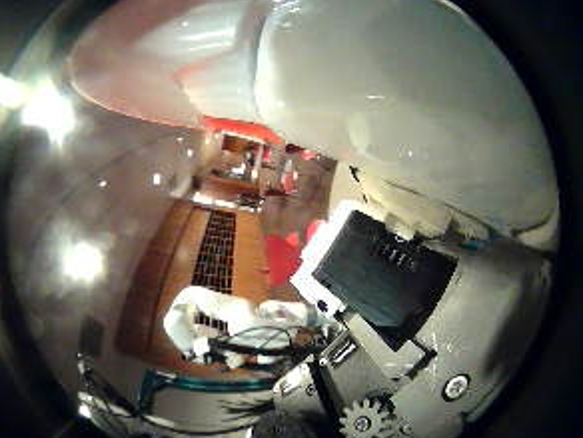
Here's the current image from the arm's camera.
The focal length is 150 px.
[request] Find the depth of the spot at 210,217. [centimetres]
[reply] Close to 404.5 centimetres.
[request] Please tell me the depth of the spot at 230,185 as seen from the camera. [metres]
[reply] Roughly 4.906 metres.
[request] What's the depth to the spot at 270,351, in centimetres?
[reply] Its depth is about 30.6 centimetres.
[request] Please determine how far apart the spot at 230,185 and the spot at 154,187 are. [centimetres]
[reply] That's roughly 268.0 centimetres.
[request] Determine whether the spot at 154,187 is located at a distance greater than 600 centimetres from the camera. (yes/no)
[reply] No.
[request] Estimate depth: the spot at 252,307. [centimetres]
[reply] 40.8 centimetres from the camera.
